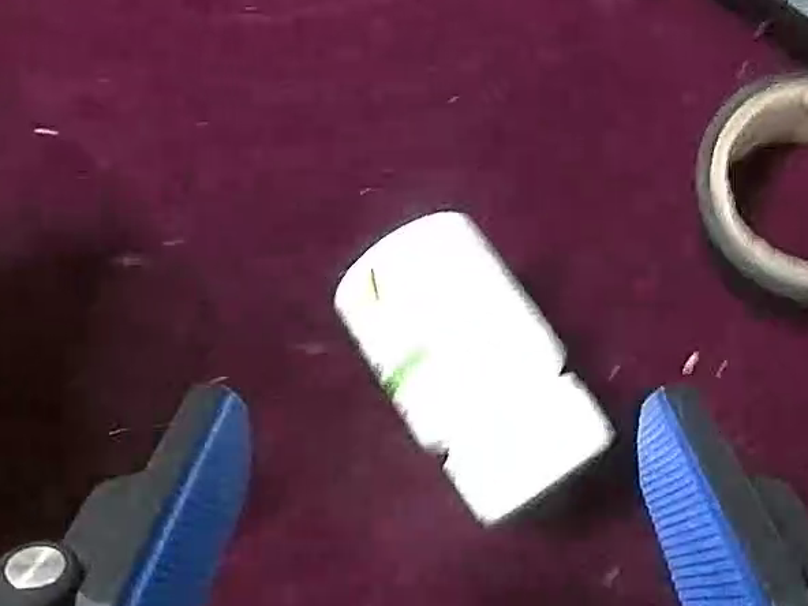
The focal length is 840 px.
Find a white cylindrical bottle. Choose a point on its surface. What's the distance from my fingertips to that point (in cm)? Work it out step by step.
Where the fingertips would meet: at (446, 427), depth ≈ 12.9 cm
White cylindrical bottle: at (475, 369), depth ≈ 15.8 cm
Ahead = object depth - fingertip depth = 15.8 - 12.9 = 2.9 cm
Right of the fingertips ≈ 0.6 cm
Down from the fingertips ≈ -0.3 cm
Straight-line distance = √(ahead² + right² + down²) = √(2.9² + 0.6² + (-0.3)²) = 3.0 cm
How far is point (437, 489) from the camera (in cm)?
17.3
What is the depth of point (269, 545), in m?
0.17
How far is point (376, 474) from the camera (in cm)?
17.7
